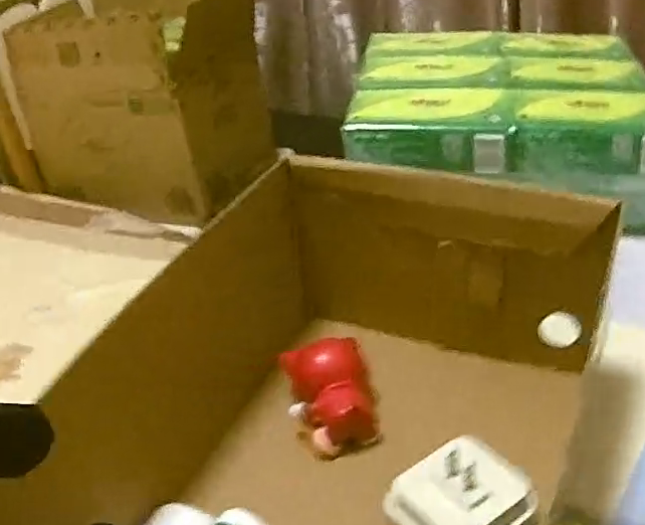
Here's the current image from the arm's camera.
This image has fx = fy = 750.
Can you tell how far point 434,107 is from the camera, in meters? 0.586 m.
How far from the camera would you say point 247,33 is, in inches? 51.2 in.
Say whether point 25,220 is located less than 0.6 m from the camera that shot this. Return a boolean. False
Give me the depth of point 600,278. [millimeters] 412 mm.
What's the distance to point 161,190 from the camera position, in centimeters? 130.3 cm.
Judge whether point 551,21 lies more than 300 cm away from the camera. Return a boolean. False
